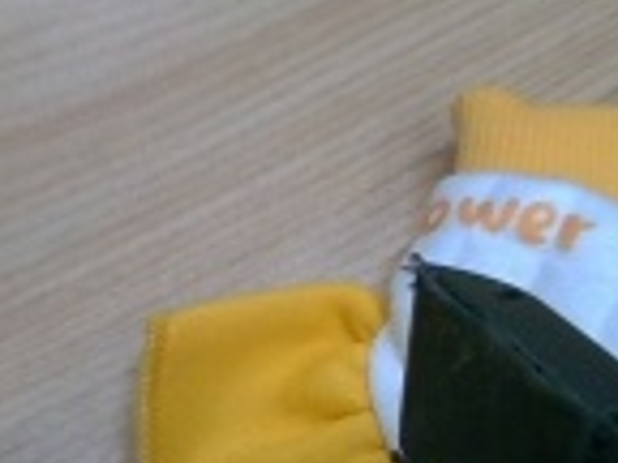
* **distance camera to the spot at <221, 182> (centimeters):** 16.3
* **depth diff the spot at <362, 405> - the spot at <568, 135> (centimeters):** -2.5
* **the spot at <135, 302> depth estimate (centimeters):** 14.7
